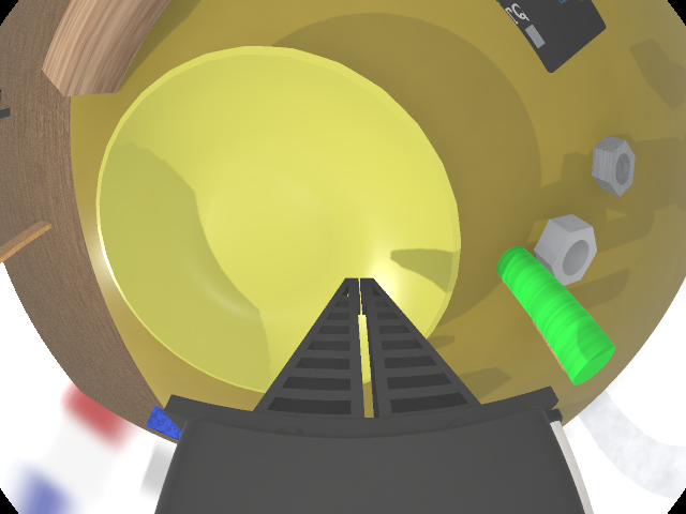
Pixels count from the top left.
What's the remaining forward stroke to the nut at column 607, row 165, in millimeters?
Approx. 10 mm.
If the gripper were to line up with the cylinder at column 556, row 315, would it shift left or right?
I'd say right.
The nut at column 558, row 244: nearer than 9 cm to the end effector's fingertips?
No
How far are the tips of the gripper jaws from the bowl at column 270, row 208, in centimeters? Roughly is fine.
6 cm.
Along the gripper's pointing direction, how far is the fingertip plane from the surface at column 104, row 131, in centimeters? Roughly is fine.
The surface at column 104, row 131 is 3 cm ahead.
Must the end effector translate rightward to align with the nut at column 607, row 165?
Yes
